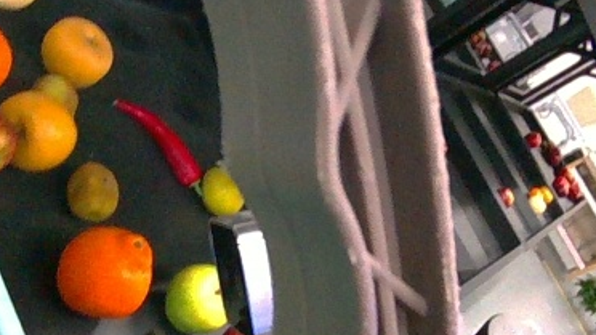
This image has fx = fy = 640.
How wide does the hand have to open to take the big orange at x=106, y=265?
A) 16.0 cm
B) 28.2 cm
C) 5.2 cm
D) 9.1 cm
D)
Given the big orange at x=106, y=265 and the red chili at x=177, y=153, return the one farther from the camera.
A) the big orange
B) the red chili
B)
